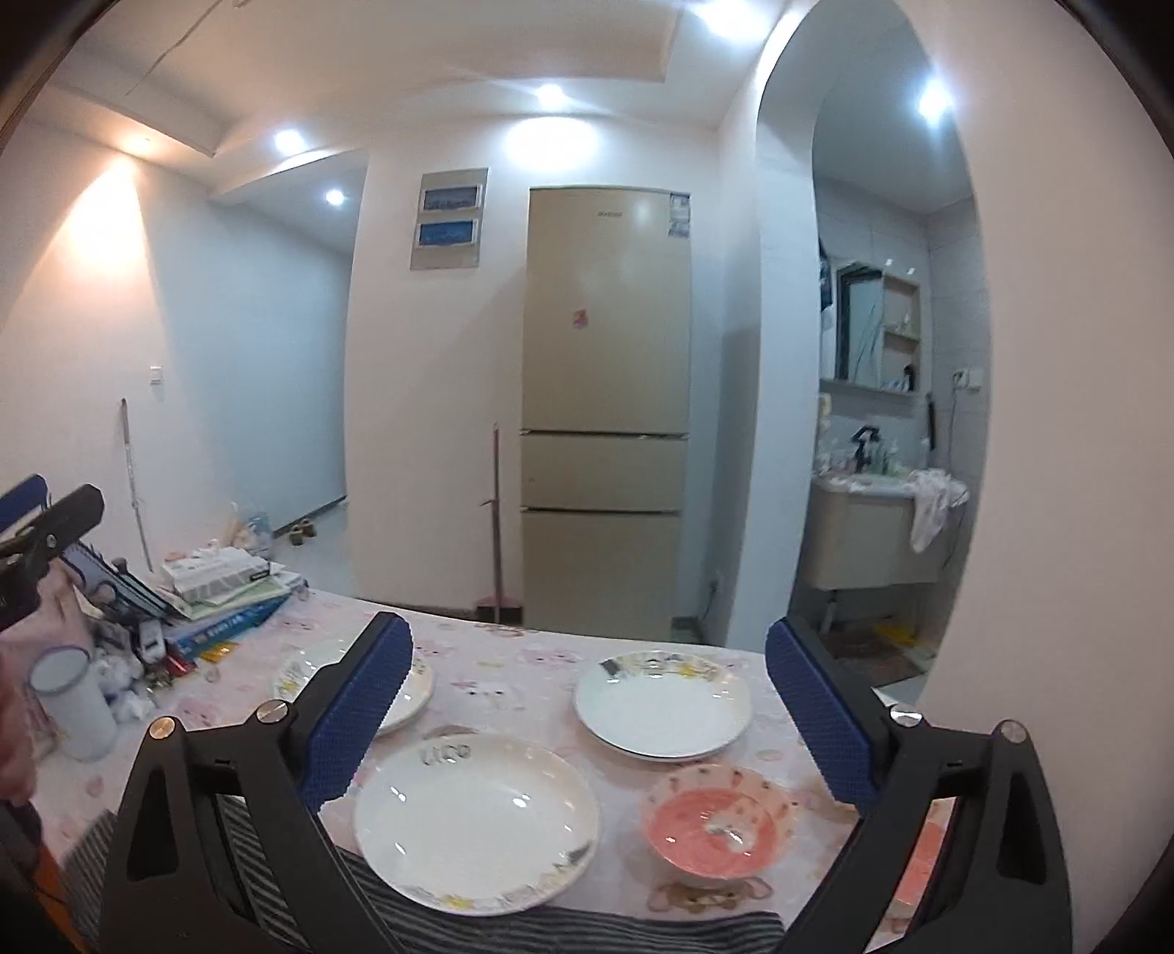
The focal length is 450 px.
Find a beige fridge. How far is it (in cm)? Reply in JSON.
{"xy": [605, 339], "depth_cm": 131.4}
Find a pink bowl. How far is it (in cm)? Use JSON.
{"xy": [719, 823], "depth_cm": 29.5}
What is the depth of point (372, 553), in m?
1.972
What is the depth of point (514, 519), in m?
1.750
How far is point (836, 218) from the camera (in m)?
1.657
